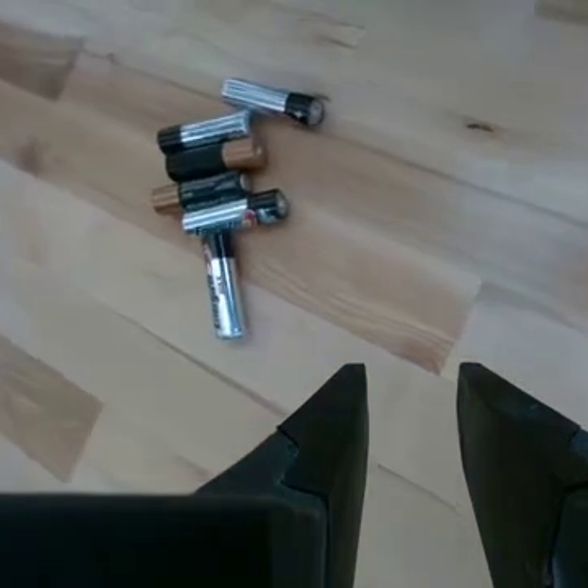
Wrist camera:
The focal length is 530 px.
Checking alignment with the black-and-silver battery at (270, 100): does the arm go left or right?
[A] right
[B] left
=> B
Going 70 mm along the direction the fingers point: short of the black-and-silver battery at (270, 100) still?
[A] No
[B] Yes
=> B
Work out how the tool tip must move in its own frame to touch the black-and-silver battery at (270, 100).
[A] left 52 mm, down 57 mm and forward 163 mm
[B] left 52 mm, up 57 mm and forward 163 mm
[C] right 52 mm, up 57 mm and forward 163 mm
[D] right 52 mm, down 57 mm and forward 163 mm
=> B
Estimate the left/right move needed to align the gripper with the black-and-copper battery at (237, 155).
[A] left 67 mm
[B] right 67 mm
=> A
